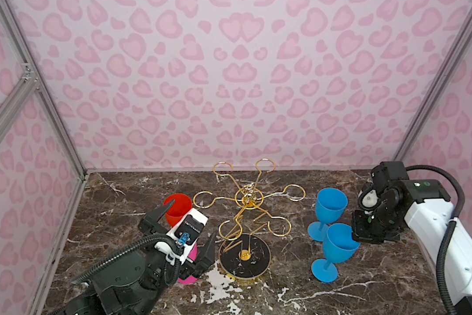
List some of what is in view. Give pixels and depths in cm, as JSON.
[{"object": "gold wire glass rack", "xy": [243, 254], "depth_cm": 96.7}]
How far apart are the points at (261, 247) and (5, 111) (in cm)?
77.7
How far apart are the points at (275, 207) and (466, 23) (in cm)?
71.8
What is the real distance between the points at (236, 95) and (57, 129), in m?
0.599
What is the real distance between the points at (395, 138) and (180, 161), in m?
0.783
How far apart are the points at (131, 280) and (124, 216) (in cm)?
72.9
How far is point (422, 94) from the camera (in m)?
1.033
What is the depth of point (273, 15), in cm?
87.1
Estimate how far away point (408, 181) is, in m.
0.590
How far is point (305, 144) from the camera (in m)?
1.185
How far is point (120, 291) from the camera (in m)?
0.410
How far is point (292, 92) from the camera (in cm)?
103.7
